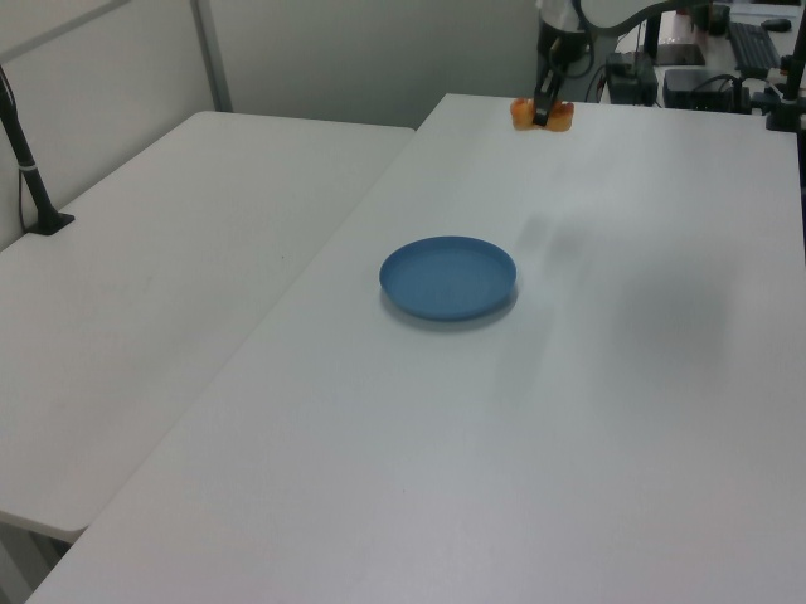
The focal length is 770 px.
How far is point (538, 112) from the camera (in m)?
1.265
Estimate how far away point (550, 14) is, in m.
1.127
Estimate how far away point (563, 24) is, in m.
1.123
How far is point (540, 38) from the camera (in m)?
1.174
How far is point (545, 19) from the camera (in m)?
1.139
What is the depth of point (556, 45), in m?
1.157
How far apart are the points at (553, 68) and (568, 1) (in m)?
0.110
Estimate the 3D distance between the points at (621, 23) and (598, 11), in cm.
3.3
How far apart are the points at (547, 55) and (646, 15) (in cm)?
22.3
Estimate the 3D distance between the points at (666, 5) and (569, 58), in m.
0.231
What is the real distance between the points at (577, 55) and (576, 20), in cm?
6.7
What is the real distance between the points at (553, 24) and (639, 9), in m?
0.187
